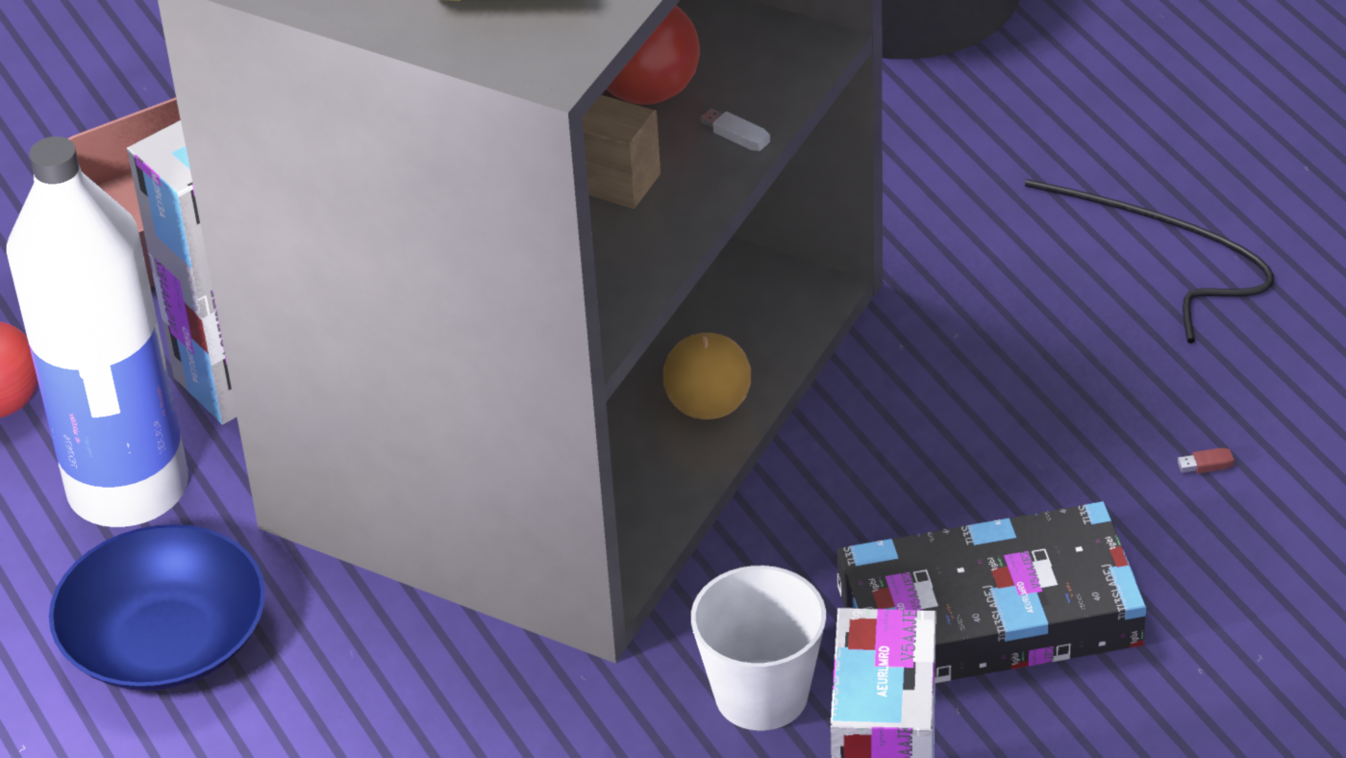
- Estimate how far the bowl located at (157, 606) lies from the box located at (1006, 589) in the physical scene.
A: 0.9 ft
B: 1.9 ft
C: 4.1 ft
- B
- Judging from the image, how far is the cup located at (760, 643) from point (1235, 506)?
A: 1.2 ft
B: 10.3 ft
C: 2.4 ft
D: 5.0 ft
- A
- Taking depth into account, what's the distance between point (948, 628) and point (442, 139)?
A: 0.9 ft
B: 1.6 ft
C: 0.5 ft
- B
- The box located at (1006, 589) is less than 3.9 ft from camera, true?
A: No
B: Yes
- A
- In three-dimensional space, how far apart are point (1042, 403) and point (93, 619)?
A: 2.3 ft
B: 1.2 ft
C: 4.1 ft
- A
- Are the camera and point (1102, 552) separated by more than 3.7 ft?
A: Yes
B: No
- A
- How far is the cup located at (760, 643) from me, looking through this camera?
A: 14.5 ft
B: 7.5 ft
- B
- Which of these two is further from the camera: point (1235, 506), point (442, 139)?
A: point (1235, 506)
B: point (442, 139)
- A
